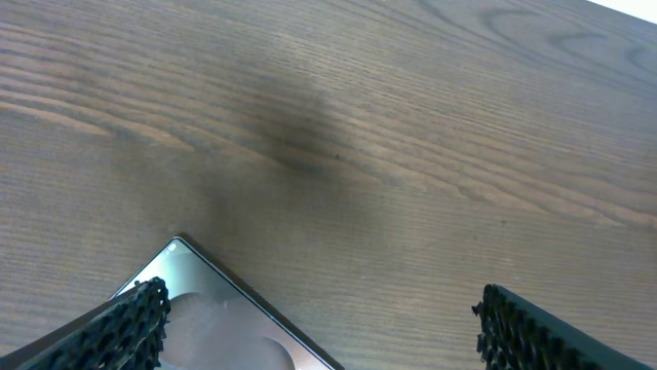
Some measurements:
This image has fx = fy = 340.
Prompt: Project the fingertip-to-phone vector onto the approach axis: how long is it, in centimeters? Answer in a sentence.
Response: I'd say 8.8 centimeters.

Prompt: what's the side-to-side gap from the fingers to the phone
(Unit: centimeters) Tell me briefly.
Response: 6.8 centimeters left, roughly.

